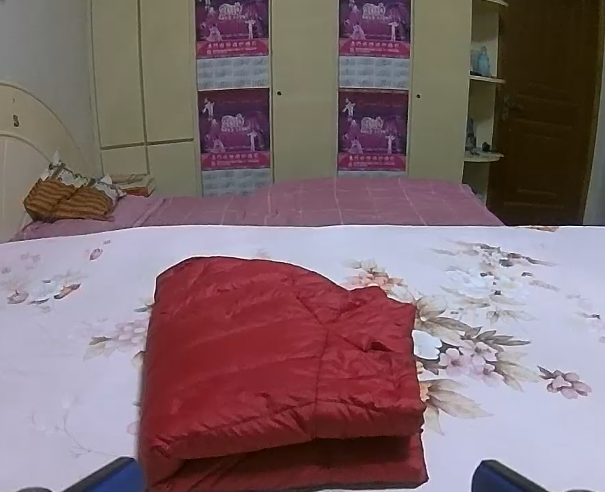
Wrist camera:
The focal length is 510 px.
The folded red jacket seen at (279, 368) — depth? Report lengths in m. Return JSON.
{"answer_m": 0.354}
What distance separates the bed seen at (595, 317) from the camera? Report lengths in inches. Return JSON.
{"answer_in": 23.5}
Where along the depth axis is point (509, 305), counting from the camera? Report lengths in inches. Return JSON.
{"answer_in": 25.0}
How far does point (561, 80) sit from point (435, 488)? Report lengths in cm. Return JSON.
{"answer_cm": 350.3}
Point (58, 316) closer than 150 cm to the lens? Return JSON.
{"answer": true}
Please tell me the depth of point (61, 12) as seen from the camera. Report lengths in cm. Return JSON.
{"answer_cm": 207.8}
